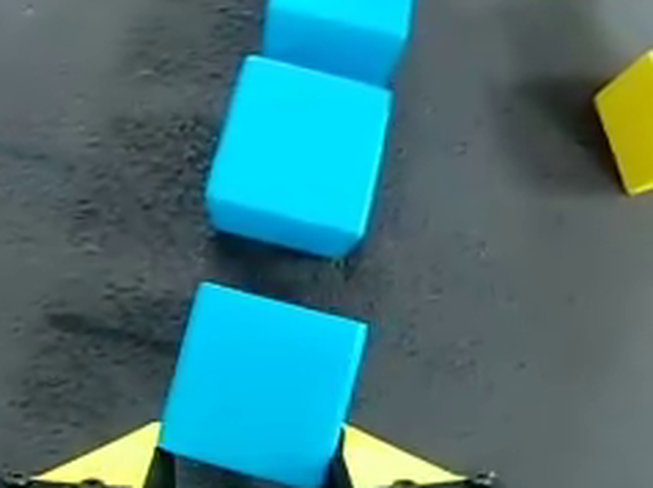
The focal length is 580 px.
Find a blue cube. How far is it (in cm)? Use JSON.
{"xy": [264, 376], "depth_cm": 9.8}
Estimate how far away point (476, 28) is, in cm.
14.8
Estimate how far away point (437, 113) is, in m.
0.14
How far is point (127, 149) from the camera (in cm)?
13.9
